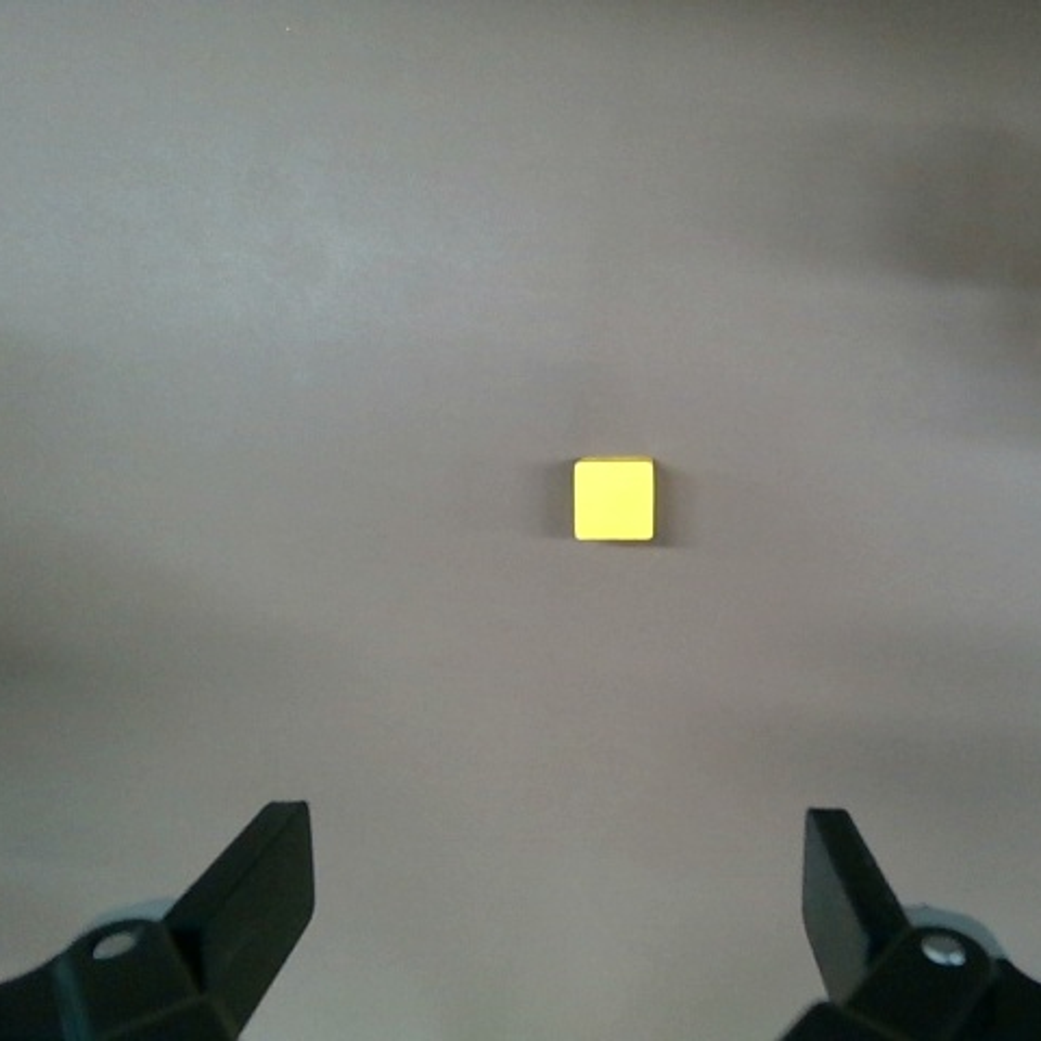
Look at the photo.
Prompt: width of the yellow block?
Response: 4.9 centimetres

